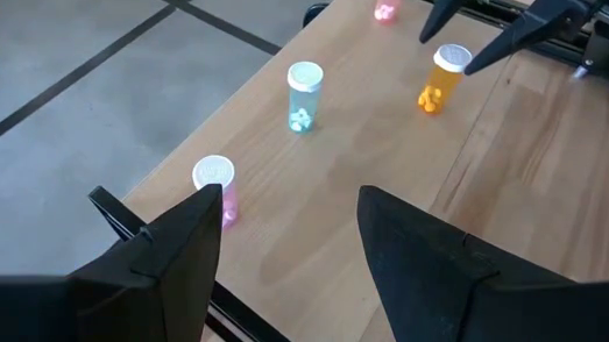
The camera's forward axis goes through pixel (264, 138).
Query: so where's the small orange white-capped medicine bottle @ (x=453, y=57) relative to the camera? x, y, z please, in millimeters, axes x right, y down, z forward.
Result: (140, -59, 275)
